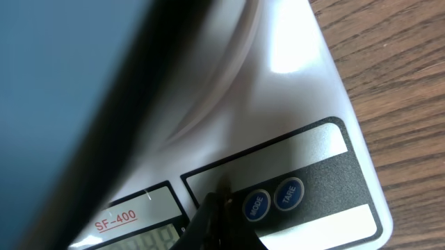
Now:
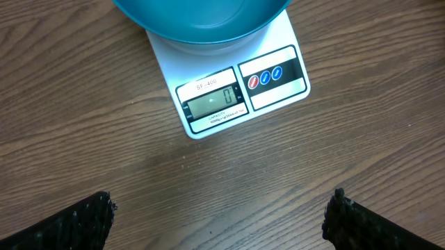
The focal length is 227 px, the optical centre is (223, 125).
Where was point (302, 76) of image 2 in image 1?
[365, 201]
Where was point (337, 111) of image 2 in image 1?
out of view
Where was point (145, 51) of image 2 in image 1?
hidden
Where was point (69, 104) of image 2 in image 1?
out of view
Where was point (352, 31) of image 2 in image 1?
out of view
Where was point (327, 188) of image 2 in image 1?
out of view
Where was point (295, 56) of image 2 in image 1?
[345, 148]
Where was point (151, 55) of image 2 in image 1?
hidden
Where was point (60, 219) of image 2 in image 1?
on the gripper
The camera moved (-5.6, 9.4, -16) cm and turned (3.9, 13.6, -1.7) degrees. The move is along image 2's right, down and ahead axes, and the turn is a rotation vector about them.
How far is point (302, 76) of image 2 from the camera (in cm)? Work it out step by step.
Match in image 1: (365, 201)
Lens distortion: small
With the camera's turn undone = (365, 201) rotated by (-3.9, -13.6, 1.7) degrees = (299, 213)
Parallax in y = 213 - 76 = 137 px
Pixels from centre = 213 - 125 = 88 px
Depth = (focal length * move down - pixels from centre * move ahead) / parallax = (227 * 9.4 - 88 * (-16)) / 137 = (2133.8 - (-1408)) / 137 = 3541.8 / 137 = 25.9 cm
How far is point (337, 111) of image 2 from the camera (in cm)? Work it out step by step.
Match in image 1: out of view, so can't triangulate
Depth by eye ~ 27.9 cm
